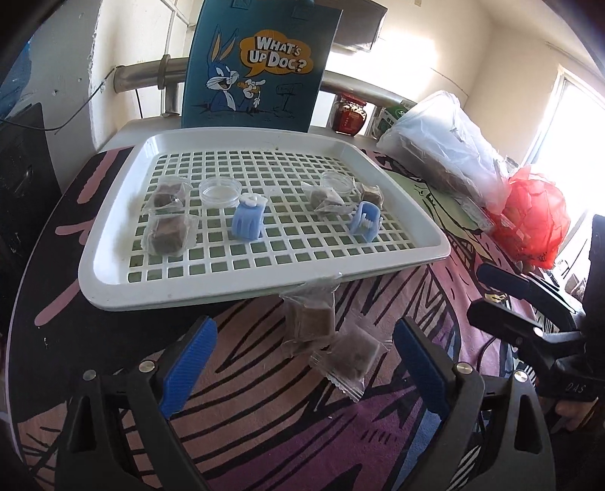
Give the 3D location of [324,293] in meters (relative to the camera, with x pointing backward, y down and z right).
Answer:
(-0.136, 0.024, 0.012)

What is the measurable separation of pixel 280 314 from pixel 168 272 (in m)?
0.083

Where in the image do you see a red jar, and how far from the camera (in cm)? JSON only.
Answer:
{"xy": [350, 117], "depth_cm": 47.7}

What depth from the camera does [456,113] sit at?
31.3 cm

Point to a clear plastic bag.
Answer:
[446,147]

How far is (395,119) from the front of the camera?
0.471m

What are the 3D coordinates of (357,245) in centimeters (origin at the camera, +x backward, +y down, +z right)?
(-20.3, -0.7, 4.8)

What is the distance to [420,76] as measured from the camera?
4.512 feet

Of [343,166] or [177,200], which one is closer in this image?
[177,200]

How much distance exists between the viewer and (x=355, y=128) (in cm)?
50.1

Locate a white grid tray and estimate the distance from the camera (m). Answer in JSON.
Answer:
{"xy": [114, 287], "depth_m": 0.094}

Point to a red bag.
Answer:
[537,223]

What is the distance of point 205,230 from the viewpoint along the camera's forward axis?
17.1 cm

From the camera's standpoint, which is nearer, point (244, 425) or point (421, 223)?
point (244, 425)

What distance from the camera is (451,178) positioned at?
383 mm

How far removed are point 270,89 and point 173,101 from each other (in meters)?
0.221

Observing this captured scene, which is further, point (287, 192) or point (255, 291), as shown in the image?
point (287, 192)

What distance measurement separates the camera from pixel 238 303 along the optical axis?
0.150m

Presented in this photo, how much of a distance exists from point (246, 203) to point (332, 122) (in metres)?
0.458

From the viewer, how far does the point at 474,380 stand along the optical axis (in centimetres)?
5.6

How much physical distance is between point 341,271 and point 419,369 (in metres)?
0.077
